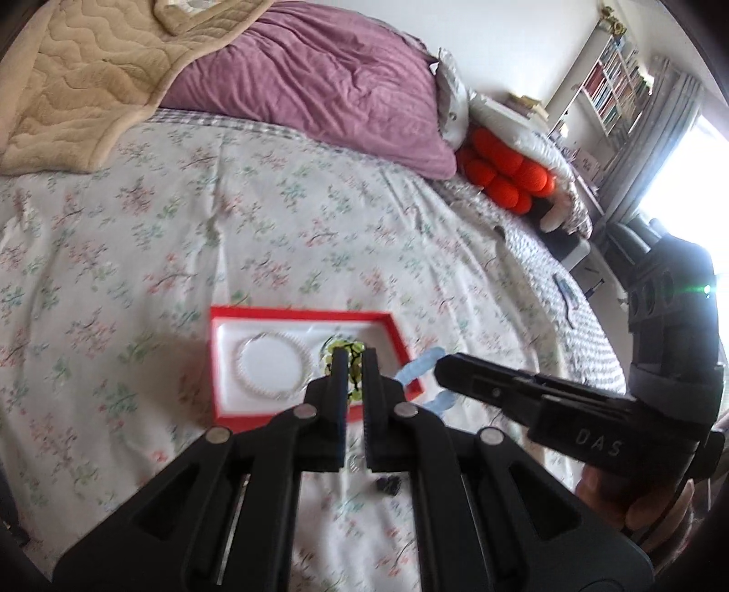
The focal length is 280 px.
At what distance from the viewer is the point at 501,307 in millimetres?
501

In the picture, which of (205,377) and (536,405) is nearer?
(536,405)

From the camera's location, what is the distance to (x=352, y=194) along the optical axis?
1.491 ft

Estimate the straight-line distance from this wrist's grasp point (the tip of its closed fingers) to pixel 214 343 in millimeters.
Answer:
127

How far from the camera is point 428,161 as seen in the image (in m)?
0.72

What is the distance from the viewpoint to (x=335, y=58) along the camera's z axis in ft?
1.74

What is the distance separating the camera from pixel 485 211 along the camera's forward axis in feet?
2.41

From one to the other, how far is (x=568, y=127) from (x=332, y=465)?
2051 millimetres

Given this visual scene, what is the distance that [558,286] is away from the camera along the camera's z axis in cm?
62.4

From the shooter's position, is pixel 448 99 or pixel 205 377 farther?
pixel 448 99

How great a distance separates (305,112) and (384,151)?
0.23 metres

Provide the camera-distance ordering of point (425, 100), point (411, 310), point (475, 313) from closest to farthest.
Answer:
point (411, 310), point (475, 313), point (425, 100)

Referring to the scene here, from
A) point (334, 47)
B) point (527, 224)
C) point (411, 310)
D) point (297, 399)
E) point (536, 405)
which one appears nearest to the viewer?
point (536, 405)

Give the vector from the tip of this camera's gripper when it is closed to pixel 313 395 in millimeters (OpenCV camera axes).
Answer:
(-13, 2, -41)

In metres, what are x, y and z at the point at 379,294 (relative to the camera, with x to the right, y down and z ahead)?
(0.036, 0.010, 0.374)

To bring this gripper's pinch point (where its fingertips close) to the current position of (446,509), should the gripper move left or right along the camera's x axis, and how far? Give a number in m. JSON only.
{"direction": "right", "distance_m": 0.020}

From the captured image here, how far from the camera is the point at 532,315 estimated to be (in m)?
0.49

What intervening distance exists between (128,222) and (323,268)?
10.44 inches

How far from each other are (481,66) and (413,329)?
4.540 feet

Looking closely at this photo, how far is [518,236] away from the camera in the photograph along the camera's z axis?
64.3 centimetres

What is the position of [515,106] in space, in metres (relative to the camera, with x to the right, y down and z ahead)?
(0.848, -0.940, 1.054)

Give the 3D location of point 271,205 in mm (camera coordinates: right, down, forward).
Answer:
(-113, -114, 369)

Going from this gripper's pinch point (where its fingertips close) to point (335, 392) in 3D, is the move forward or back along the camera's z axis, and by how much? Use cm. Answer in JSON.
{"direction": "back", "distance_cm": 4.2}

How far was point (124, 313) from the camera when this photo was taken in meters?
0.20

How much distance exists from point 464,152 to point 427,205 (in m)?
0.53

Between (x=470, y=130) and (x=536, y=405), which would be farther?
(x=470, y=130)

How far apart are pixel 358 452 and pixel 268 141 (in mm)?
480
